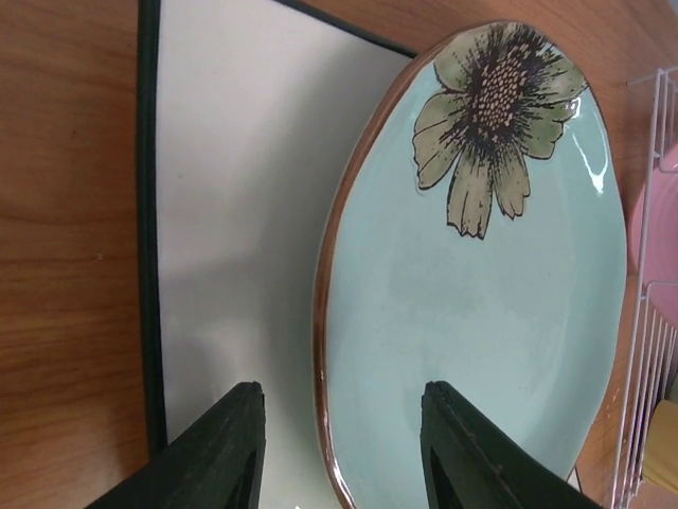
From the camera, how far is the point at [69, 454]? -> 89 millimeters from the camera.
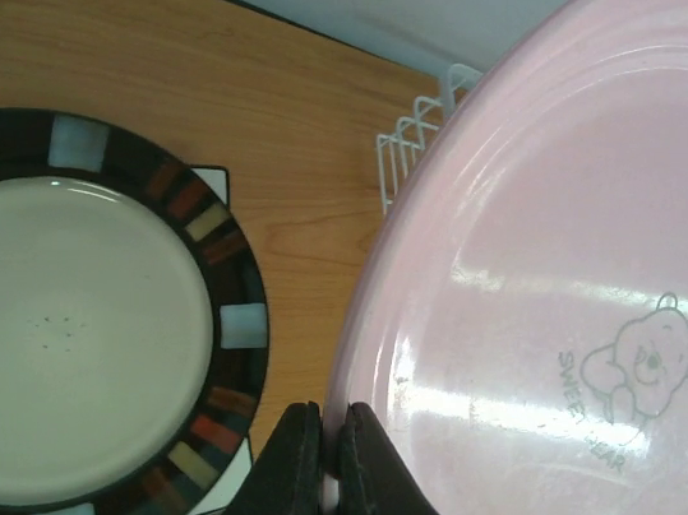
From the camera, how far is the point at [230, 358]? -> 289 millimeters from the camera.
